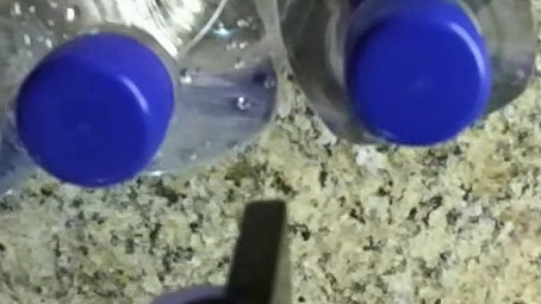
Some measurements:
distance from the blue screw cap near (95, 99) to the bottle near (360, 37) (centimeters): 5
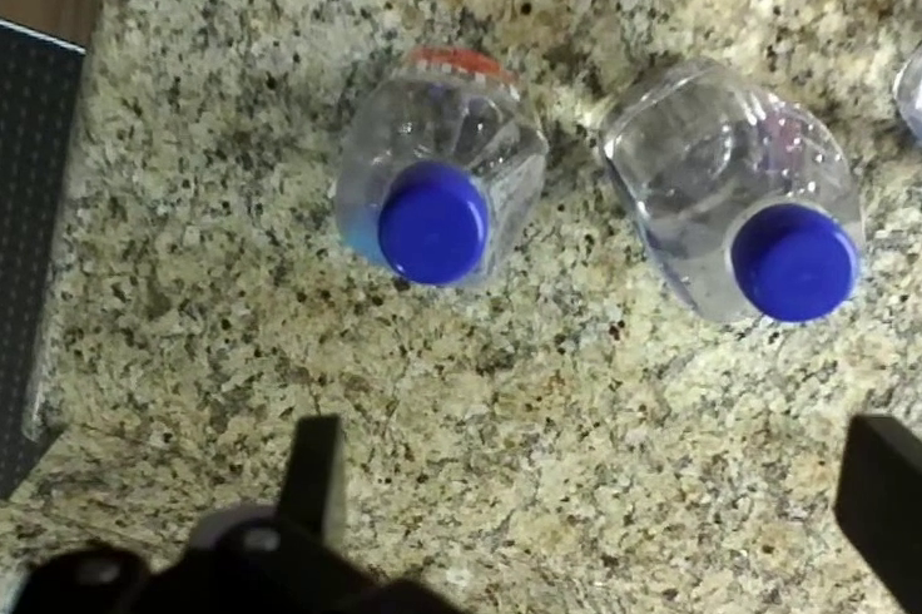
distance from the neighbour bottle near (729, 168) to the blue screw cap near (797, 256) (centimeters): 4
